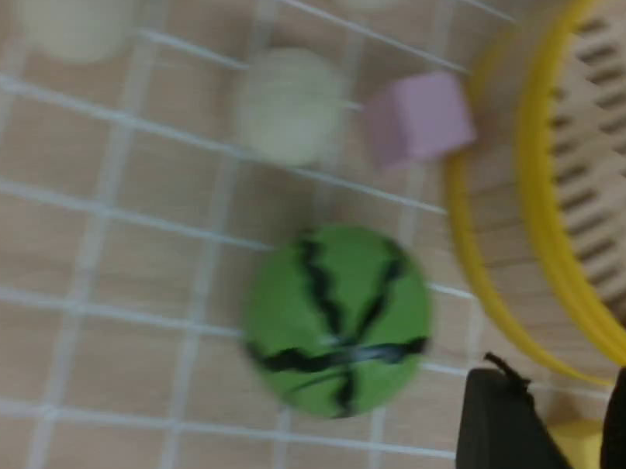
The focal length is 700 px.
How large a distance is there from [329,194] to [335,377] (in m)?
0.109

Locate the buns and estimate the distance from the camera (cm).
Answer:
[76, 5], 27.0 cm

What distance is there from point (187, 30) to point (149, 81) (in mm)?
31

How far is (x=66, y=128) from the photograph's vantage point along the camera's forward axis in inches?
11.07

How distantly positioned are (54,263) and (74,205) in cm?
2.5

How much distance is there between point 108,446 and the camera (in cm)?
26.8

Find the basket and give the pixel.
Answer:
[535,214]

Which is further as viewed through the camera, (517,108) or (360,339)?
(517,108)

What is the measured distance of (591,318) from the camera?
303 mm

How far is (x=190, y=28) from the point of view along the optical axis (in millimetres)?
312

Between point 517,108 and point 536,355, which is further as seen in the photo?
point 536,355

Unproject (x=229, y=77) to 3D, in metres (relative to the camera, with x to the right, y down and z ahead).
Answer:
(-0.038, -0.071, 0.317)

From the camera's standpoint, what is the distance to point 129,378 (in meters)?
0.275

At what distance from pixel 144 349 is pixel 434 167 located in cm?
17.0

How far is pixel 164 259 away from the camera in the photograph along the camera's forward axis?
0.290m

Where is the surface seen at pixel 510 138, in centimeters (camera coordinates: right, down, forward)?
(8.8, -4.3, 31.7)

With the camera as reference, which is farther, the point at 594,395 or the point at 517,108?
the point at 594,395

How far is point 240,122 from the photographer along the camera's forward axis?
0.985 feet

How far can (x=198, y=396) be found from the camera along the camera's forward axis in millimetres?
286
